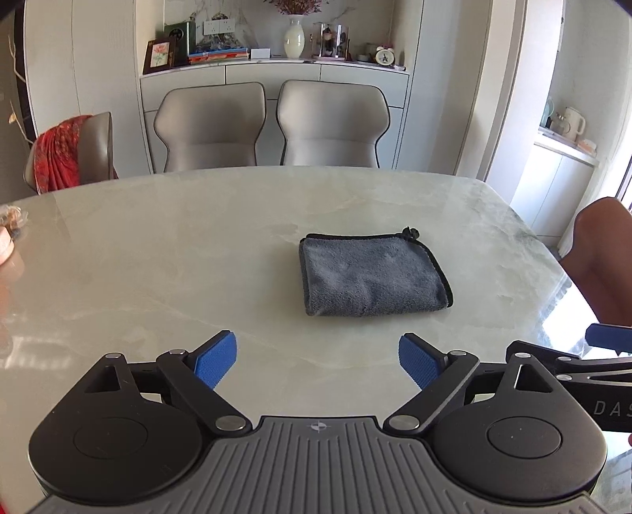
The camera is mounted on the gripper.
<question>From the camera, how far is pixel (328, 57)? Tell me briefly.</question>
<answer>Pixel (328, 57) sits about 1.169 m away.</answer>
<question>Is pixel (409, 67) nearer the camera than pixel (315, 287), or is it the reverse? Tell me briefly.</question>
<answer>Pretty sure it's pixel (315, 287).</answer>
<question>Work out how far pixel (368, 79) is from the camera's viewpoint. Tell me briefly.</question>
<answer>Roughly 1.116 m from the viewpoint.</answer>
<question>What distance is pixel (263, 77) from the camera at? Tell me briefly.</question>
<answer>Roughly 1.063 m from the viewpoint.</answer>
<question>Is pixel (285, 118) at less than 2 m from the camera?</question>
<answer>Yes</answer>
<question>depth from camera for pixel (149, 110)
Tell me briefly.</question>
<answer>Roughly 1.044 m.</answer>
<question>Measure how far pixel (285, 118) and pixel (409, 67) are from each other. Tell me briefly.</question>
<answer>approx 0.649 m</answer>
